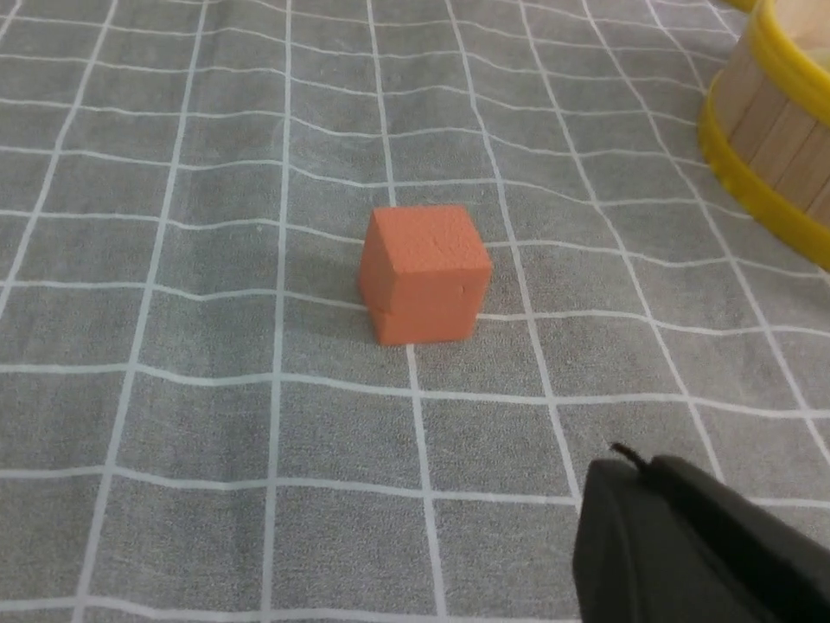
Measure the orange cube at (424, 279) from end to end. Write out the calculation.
True span ≈ 4.9 cm
Opposite edges: (422, 205), (427, 343)
Apparent span = sqrt((427 - 422)^2 + (343 - 205)^2) = 138 px
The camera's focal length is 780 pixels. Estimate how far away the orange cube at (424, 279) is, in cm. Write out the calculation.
Distance = focal length * true span / apparent span = 780 * 4.9 / 138 = 27.7 cm
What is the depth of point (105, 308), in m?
0.275
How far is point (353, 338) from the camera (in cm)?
28.0
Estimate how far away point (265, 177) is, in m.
0.343
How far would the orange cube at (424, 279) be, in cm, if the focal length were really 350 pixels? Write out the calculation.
Distance = focal length * true span / apparent span = 350 * 4.9 / 138 = 12.4 cm
